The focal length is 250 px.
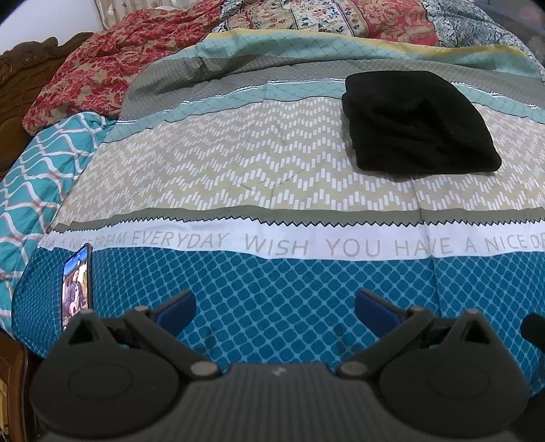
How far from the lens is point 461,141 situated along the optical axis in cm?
23.1

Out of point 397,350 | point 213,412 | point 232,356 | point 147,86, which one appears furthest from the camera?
point 147,86

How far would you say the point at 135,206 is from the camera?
0.332 meters

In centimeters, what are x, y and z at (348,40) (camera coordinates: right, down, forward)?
(16.4, -46.0, 45.9)

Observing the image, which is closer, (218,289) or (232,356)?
(232,356)

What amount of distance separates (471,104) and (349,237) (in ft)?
0.949

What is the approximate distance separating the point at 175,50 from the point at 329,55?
1.799ft

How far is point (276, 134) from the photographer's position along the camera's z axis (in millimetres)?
365

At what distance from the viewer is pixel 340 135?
343 millimetres

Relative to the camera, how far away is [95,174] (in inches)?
17.56

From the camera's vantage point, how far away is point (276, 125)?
38.0 centimetres

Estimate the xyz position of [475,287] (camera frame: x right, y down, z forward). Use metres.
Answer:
(0.184, 0.050, 0.182)

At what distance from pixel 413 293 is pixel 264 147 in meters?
0.270

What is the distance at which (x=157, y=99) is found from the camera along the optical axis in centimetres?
58.5

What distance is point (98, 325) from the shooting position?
71 mm

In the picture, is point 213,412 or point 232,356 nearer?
point 213,412

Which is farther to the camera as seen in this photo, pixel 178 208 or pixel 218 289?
pixel 178 208

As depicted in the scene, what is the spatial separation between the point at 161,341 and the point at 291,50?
65.3 centimetres

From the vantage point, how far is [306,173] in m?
0.309

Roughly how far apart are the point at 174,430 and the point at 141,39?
1.079 m

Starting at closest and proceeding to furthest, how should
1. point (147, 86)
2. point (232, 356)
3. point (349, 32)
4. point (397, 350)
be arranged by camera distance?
point (397, 350) < point (232, 356) < point (349, 32) < point (147, 86)

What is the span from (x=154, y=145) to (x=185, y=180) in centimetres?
18.3

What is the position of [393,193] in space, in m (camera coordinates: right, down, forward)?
(0.132, -0.047, 0.271)
